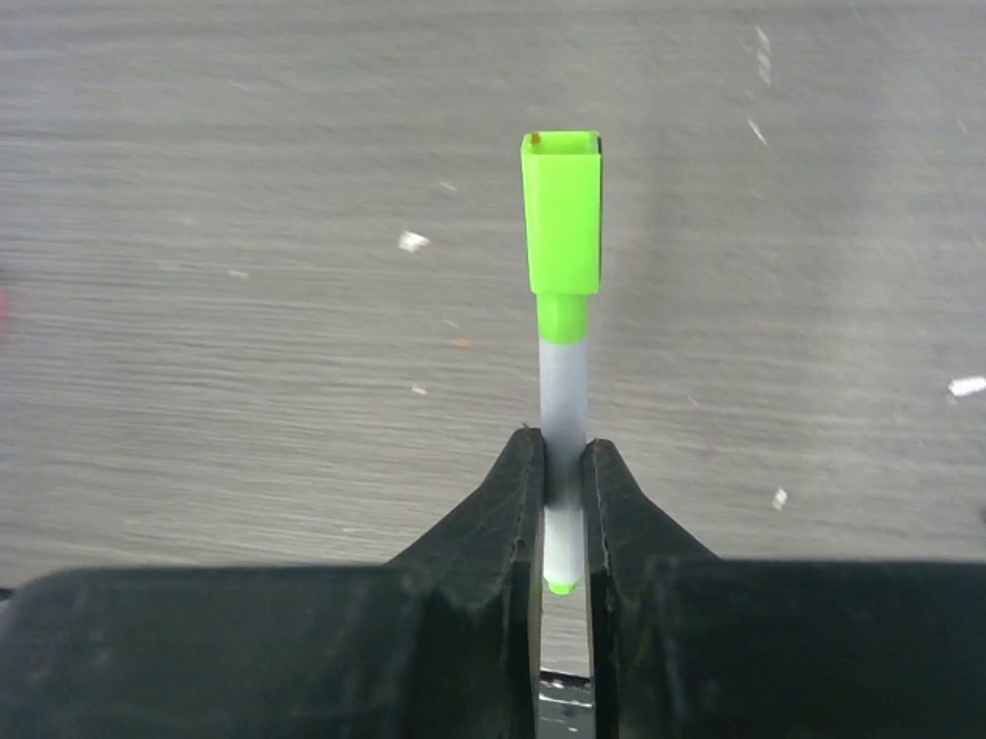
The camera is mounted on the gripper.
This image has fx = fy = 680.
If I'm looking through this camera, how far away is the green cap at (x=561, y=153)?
10.1 centimeters
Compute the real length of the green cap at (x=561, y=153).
3.5 centimeters
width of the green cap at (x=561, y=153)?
1.1 centimeters
